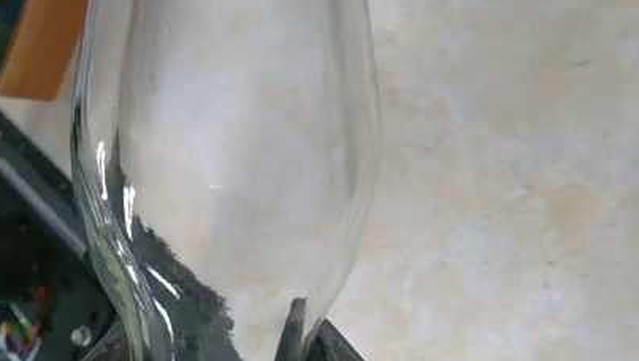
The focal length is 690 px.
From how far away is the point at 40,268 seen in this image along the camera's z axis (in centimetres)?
48.2

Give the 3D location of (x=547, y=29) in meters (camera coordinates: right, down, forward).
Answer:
(0.101, -0.067, 0.324)

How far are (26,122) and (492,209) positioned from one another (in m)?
0.353

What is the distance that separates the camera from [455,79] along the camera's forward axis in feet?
1.131

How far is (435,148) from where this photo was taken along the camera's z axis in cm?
34.9

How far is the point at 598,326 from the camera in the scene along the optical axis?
12.30 inches

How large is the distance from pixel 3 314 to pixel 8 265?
0.192 feet

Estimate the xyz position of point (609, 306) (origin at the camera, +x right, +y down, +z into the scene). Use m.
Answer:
(0.126, 0.056, 0.311)

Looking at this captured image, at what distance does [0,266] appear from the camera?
457mm

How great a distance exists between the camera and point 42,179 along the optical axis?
19.28 inches

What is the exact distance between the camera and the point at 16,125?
0.510 metres

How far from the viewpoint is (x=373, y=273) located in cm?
36.5

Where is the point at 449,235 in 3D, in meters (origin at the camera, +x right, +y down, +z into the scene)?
(0.063, 0.027, 0.346)

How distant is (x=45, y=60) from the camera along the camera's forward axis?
0.461 m

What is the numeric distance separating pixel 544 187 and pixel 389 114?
85 millimetres
